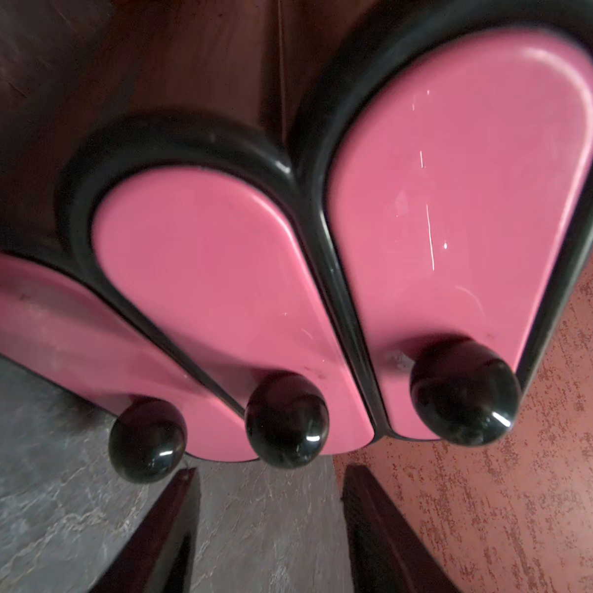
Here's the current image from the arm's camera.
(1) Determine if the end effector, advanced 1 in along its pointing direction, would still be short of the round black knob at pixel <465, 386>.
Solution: no
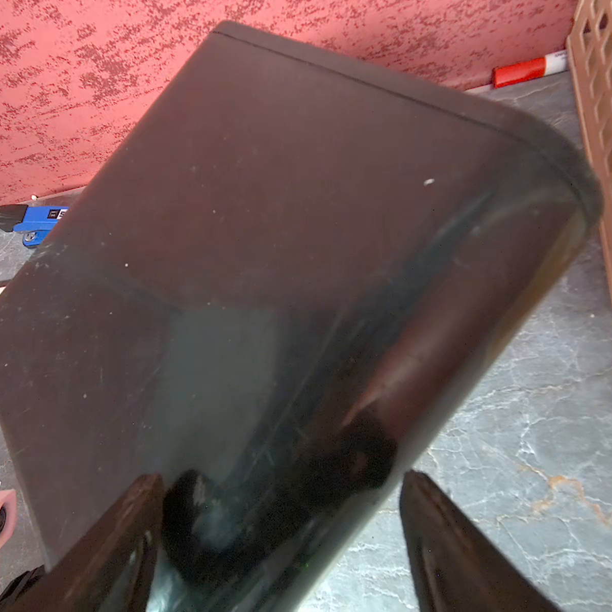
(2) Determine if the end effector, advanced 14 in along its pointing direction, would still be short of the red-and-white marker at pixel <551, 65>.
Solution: no
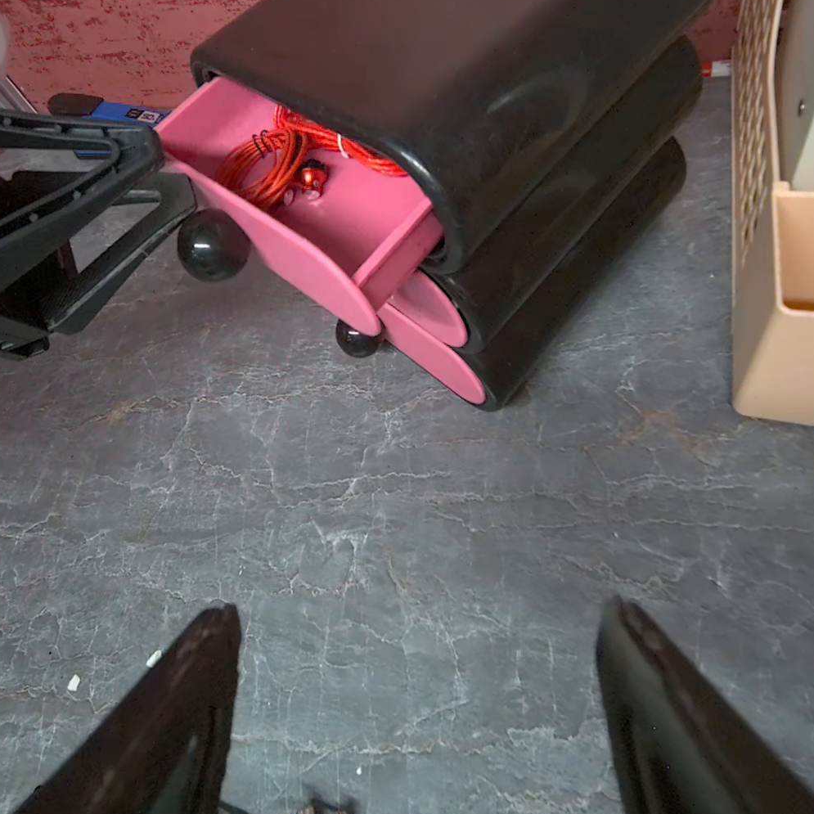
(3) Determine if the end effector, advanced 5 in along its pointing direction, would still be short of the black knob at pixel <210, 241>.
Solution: yes
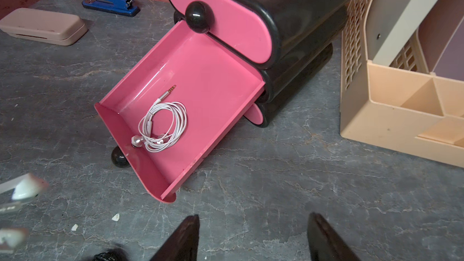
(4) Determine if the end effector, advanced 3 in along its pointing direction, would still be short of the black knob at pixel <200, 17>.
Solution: yes
